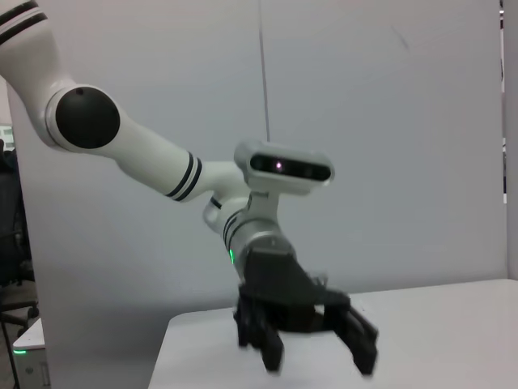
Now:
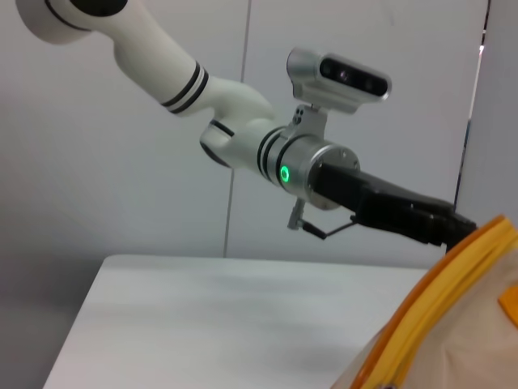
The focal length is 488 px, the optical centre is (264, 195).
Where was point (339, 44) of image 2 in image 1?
[354, 76]
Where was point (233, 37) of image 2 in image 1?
[250, 93]
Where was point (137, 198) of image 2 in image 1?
[189, 259]
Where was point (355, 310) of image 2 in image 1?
[415, 340]
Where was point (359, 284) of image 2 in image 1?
[418, 309]
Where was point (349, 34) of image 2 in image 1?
[362, 64]
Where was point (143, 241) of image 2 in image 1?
[201, 298]
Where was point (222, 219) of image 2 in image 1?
hidden
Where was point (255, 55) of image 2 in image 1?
[274, 104]
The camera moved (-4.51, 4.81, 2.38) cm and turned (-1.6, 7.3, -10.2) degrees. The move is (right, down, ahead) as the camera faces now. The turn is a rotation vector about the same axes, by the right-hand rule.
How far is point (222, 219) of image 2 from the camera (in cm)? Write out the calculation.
Match in image 1: hidden, so can't triangulate
Depth by eye: about 85.6 cm
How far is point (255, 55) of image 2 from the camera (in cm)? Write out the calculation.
Match in image 1: (274, 104)
Lens distortion: small
With the camera's turn undone = (274, 104) rotated by (1.6, -7.3, 10.2) degrees = (229, 87)
Parallax in y = 87 - 55 = 32 px
Pixels from centre = 87 - 195 = -108 px
Depth = (focal length * move down - pixels from centre * move ahead) / parallax = (488 * 4.81 - (-108) * 2.38) / 32 = (2347.28 - (-257.04)) / 32 = 2604.32 / 32 = 81.4 cm
